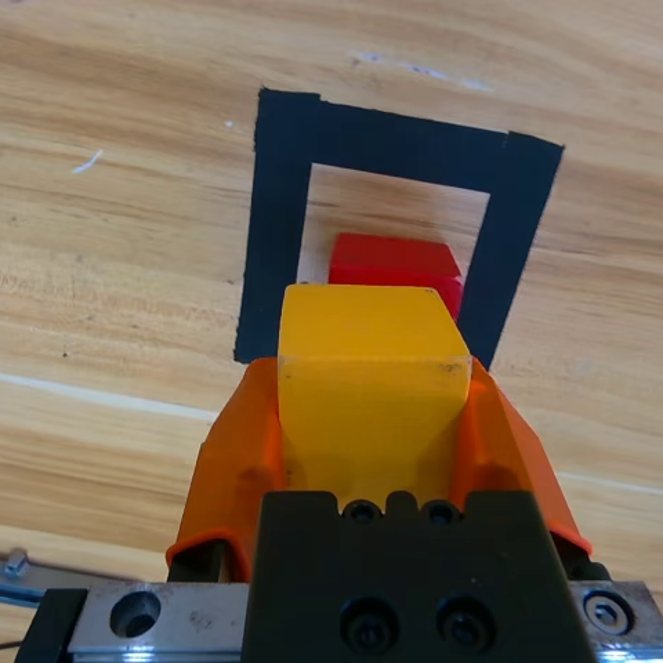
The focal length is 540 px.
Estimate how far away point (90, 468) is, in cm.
25.1
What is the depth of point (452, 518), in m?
0.08
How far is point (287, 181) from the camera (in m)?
0.19
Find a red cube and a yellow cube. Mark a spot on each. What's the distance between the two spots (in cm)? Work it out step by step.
Red cube: pixel (398, 265), depth ≈ 16.6 cm
Yellow cube: pixel (370, 388), depth ≈ 11.5 cm
Difference in the image plane ≈ 3.5 cm
Depth difference = 16.6 - 11.5 = 5.1 cm
Straight-line distance = sqrt(difference in the image plane^2 + depth difference^2) = sqrt(3.5^2 + 5.1^2) = 6.2 cm
